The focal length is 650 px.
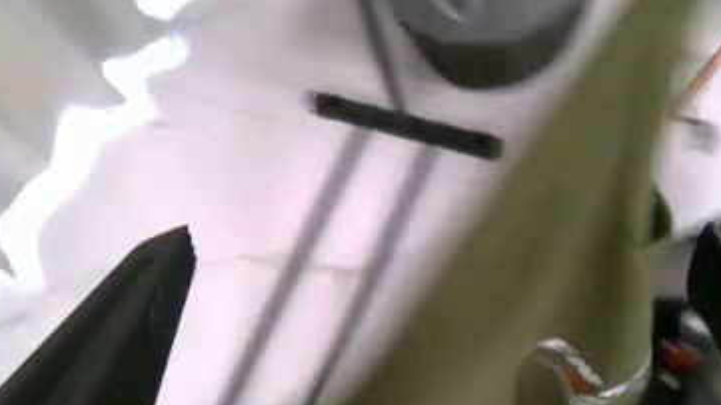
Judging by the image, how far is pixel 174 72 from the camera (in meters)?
1.502

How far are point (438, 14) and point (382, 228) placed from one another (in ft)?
1.256

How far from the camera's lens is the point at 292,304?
1.175 meters

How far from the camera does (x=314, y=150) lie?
1316 mm

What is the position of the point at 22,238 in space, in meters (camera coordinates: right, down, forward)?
(-0.699, 0.077, 1.379)

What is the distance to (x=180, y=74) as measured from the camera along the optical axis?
1494mm

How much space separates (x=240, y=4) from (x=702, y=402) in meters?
1.394

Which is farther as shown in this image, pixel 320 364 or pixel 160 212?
pixel 160 212

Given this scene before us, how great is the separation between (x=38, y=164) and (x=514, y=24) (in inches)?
38.83

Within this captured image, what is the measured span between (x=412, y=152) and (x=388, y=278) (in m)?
0.256

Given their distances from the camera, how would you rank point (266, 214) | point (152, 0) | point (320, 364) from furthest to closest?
point (152, 0) > point (266, 214) > point (320, 364)

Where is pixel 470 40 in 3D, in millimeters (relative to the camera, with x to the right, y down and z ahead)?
(186, -269, 1113)

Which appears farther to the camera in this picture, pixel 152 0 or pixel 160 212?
pixel 152 0

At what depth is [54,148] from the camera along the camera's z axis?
4.625 ft

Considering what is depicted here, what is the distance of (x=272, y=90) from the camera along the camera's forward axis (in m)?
1.410

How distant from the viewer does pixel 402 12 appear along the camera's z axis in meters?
1.136

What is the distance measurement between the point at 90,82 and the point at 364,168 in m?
0.616

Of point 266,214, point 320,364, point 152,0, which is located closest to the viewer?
point 320,364

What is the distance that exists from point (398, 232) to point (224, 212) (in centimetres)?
35.5

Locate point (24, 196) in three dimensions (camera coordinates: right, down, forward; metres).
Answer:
(-0.695, -0.010, 1.387)

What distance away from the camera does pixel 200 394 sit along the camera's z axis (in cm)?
114.1

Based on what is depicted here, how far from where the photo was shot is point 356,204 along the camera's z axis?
1.238 meters

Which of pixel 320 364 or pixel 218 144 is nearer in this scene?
pixel 320 364
